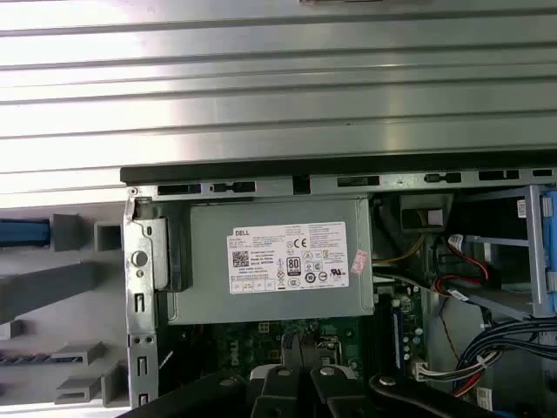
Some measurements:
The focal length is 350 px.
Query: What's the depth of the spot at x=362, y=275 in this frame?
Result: about 8.8 inches
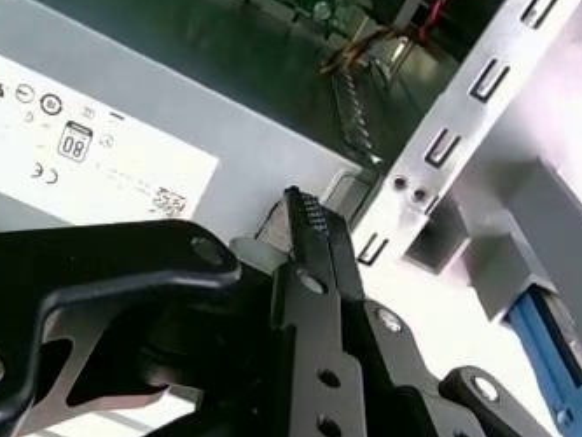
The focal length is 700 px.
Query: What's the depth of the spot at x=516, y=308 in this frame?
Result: about 14.7 inches
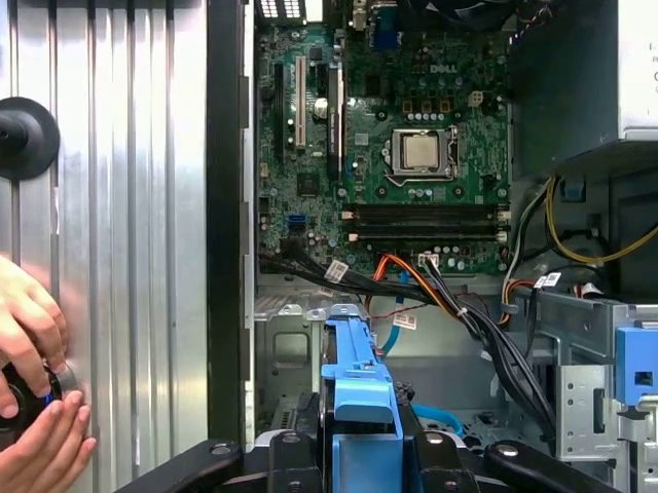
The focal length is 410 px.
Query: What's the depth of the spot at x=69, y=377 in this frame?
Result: about 16.1 inches
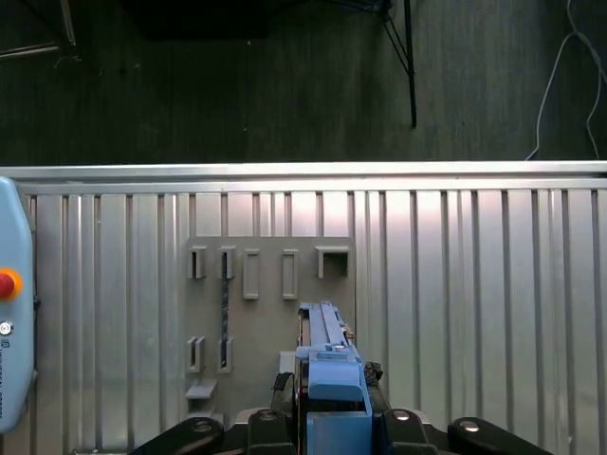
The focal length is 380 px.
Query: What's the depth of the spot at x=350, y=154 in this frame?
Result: about 50.7 inches
